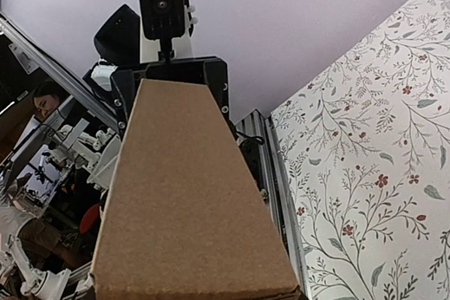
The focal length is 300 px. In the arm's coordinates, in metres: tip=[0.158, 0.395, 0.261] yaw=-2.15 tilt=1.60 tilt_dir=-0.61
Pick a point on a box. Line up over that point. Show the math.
Box: pixel (192, 262)
Spot straight below the gripper: (192, 278)
Gap right in the picture ~ 0.020 m
Gap up in the picture ~ -0.018 m (measured parallel to the ground, though from here the point appears above the landing spot)
Picture right, in the arm's axes = (cos(yaw), sin(yaw)) = (cos(-2.15), sin(-2.15)) = (-0.547, -0.837)
Picture up, in the arm's axes = (-sin(yaw), cos(yaw)) = (0.837, -0.547)
Move = gap right * picture right + gap up * picture up = 0.020 * (-0.547, -0.837) + (-0.018) * (0.837, -0.547) = (-0.026, -0.007) m
New position = tip + move = (0.158, 0.395) + (-0.026, -0.007) = (0.132, 0.388) m
Distance to move = sqrt((-0.026)**2 + (-0.007)**2) = 0.027 m
Lined up already (within 0.02 m)? 0.027 >= 0.02, so no
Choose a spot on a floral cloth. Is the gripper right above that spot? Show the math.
Floral cloth: pixel (371, 136)
Spot straight below the gripper: (192, 278)
Gap right in the picture ~ 0.137 m
Gap up in the picture ~ 0.278 m
Picture right, in the arm's axes = (cos(yaw), sin(yaw)) = (cos(-2.15), sin(-2.15)) = (-0.547, -0.837)
Picture up, in the arm's axes = (-sin(yaw), cos(yaw)) = (0.837, -0.547)
Move = gap right * picture right + gap up * picture up = 0.137 * (-0.547, -0.837) + 0.278 * (0.837, -0.547) = (0.158, -0.267) m
New position = tip + move = (0.158, 0.395) + (0.158, -0.267) = (0.316, 0.128) m
Distance to move = sqrt(0.158**2 + (-0.267)**2) = 0.310 m
Lined up (within 0.02 m)? 0.310 >= 0.02, so no
